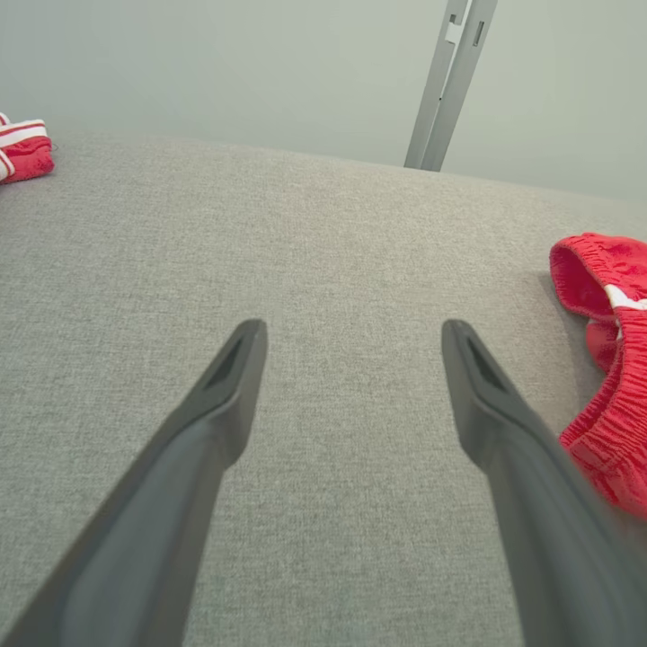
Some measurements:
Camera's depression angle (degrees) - 46 degrees
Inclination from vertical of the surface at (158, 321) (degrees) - 90 degrees
